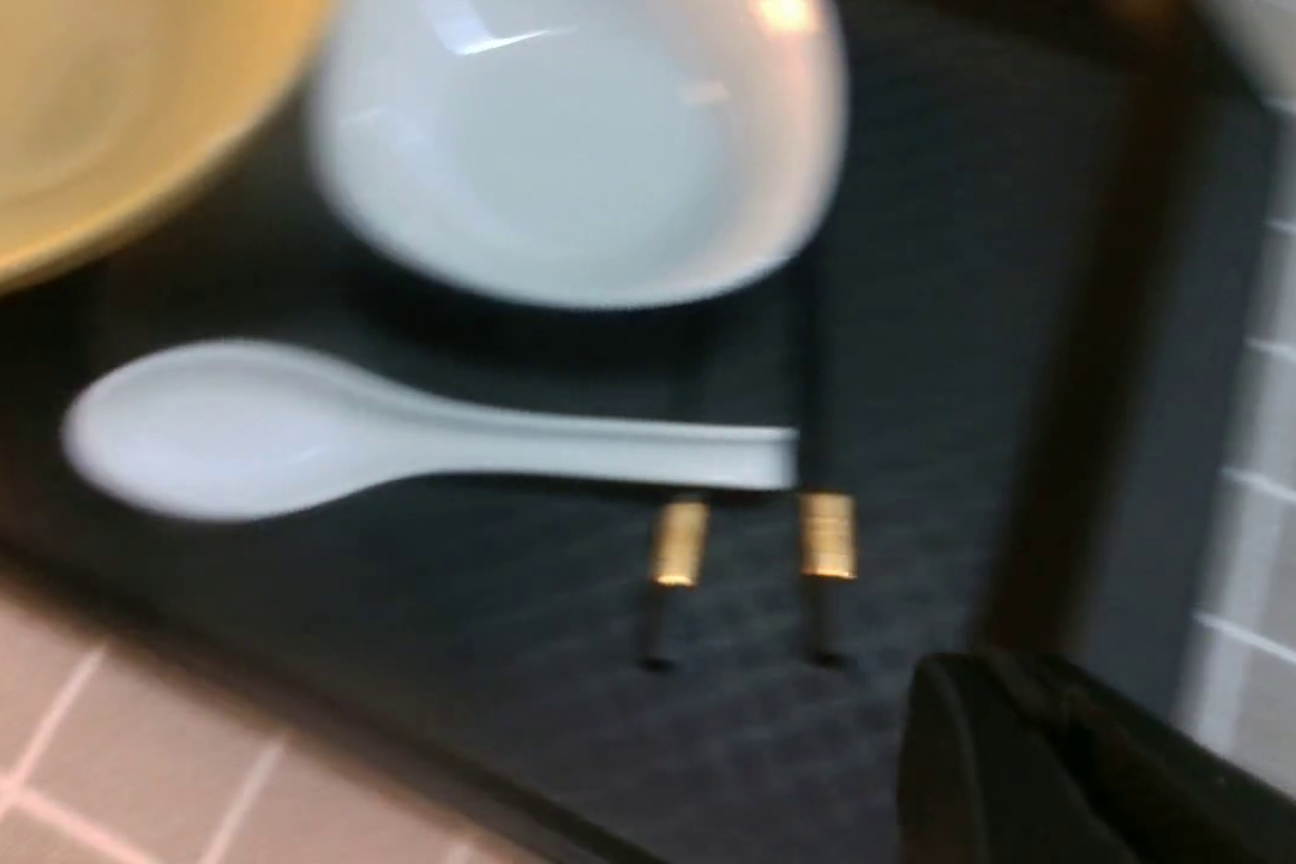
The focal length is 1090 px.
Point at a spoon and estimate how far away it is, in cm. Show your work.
Position in the image: (342, 437)
Edges: (60, 430), (796, 430)
Size in the image = 796 - 60 = 736 px
Actual size ≈ 18.3 cm
Distance = focal length × actual size / size in the image = 1090 × 18.3 / 736 = 27.1 cm
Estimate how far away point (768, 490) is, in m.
0.27
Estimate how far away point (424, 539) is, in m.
0.26
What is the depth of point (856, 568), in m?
0.26
